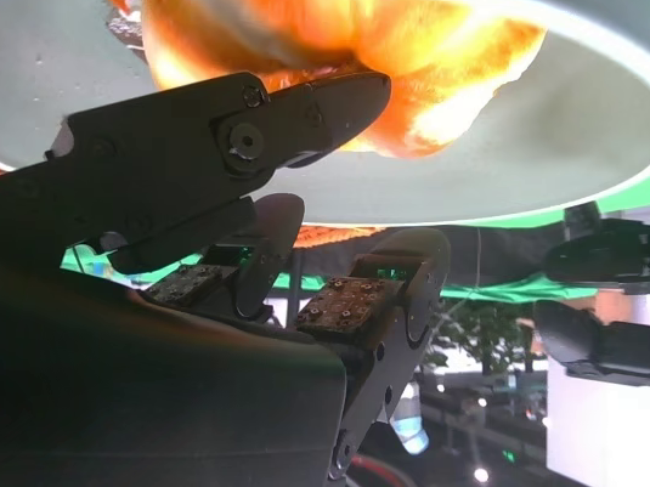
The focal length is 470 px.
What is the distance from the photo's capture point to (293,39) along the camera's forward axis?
0.102m

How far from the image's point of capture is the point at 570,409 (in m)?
2.484

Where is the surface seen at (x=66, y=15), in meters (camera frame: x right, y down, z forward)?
(-0.081, -0.071, 0.149)

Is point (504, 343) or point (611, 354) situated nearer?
point (611, 354)

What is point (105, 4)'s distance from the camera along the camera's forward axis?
0.154 metres

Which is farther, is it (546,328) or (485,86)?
(546,328)

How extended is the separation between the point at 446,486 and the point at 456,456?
329 millimetres

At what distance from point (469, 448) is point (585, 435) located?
2.495 m

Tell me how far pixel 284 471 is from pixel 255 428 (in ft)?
0.038

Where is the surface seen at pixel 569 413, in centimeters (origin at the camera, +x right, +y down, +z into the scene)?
(132.4, 92.4, 249.2)

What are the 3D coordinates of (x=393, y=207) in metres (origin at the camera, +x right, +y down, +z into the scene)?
(0.033, -0.018, 0.231)

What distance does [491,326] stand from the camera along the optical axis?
14.096ft

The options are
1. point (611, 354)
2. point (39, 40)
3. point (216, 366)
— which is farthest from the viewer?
point (611, 354)

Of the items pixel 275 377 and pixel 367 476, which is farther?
pixel 367 476

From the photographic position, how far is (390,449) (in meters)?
5.073

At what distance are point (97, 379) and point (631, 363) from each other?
0.229 meters

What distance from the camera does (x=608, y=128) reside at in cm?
14.5

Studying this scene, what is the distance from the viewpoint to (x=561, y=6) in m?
0.063

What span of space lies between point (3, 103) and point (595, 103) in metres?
0.184

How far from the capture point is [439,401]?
4.622 meters

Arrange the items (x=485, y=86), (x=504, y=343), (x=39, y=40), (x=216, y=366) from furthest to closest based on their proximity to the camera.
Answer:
(x=504, y=343)
(x=39, y=40)
(x=485, y=86)
(x=216, y=366)

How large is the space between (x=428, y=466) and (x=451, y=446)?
13.44 inches

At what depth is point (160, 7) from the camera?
0.338ft
